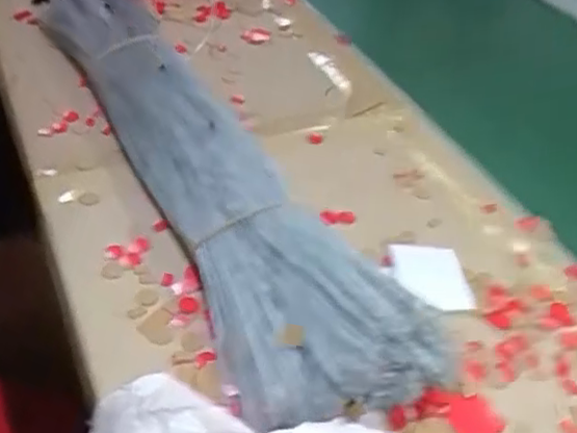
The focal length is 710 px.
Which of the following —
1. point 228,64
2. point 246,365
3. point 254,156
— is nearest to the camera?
point 246,365

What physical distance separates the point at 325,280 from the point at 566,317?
0.164 metres

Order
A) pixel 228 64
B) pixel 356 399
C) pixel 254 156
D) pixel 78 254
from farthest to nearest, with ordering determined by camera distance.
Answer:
pixel 228 64, pixel 254 156, pixel 78 254, pixel 356 399

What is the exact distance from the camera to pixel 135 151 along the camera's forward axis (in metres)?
0.538

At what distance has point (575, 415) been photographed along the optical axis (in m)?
0.411

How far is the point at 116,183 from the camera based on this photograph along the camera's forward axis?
536 millimetres

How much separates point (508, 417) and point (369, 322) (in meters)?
0.098

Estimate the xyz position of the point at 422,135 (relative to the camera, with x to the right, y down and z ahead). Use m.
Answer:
(0.120, -0.072, 0.636)

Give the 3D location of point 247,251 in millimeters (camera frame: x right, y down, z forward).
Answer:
(-25, 22, 444)

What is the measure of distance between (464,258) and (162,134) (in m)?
0.237

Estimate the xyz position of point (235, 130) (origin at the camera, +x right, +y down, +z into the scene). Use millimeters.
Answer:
(-41, -66, 544)

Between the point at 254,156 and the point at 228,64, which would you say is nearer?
the point at 254,156

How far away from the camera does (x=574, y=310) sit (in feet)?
1.532

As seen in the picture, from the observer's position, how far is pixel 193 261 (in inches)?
18.29

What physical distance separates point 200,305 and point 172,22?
1.461 feet

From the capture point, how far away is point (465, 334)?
0.453 metres

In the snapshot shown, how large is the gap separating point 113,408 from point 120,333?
0.183 feet

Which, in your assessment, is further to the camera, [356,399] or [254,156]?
[254,156]

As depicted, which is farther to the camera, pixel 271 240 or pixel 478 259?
pixel 478 259

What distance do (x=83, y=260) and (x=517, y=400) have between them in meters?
0.284

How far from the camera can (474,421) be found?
39.8cm

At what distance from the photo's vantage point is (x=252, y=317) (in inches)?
16.31

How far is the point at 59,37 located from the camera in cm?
69.4
